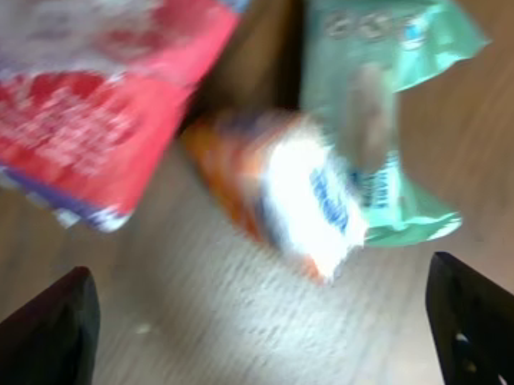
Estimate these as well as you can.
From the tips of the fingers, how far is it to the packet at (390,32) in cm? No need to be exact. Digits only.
12
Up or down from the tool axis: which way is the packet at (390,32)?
up
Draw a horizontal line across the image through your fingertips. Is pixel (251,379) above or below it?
below
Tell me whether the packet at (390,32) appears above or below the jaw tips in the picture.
above
